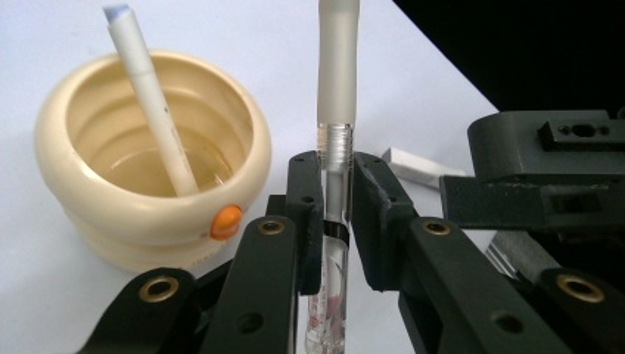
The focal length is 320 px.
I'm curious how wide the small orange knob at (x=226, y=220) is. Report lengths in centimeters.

1.2 centimeters

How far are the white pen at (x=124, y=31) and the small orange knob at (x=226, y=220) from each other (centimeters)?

9.3 centimeters

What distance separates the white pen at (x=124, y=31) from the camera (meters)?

0.137 meters

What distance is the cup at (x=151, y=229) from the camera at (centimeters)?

13.1 centimeters

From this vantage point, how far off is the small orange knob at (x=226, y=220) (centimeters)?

14.2 centimeters

